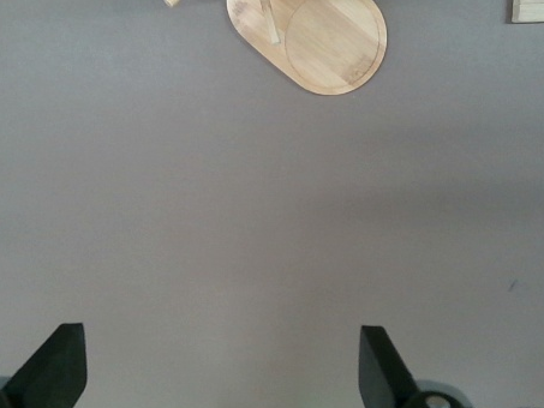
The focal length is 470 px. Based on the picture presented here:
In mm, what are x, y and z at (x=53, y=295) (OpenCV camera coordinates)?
(-323, 136, 680)

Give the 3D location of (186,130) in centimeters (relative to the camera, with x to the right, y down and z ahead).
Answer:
(-11.5, -10.0, 62.0)

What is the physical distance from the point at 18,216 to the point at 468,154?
0.632 metres

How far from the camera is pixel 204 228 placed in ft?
2.151

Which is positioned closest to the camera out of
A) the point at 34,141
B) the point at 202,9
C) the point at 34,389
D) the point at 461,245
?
the point at 34,389

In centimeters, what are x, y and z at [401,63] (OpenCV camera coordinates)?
(16.8, -18.3, 60.1)

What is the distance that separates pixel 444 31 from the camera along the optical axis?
1.939ft

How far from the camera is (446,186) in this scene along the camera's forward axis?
64.3 cm

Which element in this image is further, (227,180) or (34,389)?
(227,180)

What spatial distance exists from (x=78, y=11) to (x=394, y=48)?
1.355ft

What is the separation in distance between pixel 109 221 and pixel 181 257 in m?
0.114

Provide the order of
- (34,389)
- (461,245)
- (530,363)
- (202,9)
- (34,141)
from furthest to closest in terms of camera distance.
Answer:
(530,363) > (461,245) > (34,141) > (202,9) > (34,389)

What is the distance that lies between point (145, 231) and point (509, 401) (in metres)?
0.598

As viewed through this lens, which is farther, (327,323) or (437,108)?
(327,323)

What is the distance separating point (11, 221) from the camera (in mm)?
650

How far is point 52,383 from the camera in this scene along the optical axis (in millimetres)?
127

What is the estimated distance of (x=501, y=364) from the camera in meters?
0.712

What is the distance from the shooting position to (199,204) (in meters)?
0.646

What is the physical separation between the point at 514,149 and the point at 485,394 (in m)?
0.370

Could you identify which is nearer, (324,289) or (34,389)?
(34,389)

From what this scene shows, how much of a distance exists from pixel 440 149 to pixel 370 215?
128 mm

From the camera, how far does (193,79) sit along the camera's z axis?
603 millimetres

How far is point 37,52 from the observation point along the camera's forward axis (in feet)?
1.942
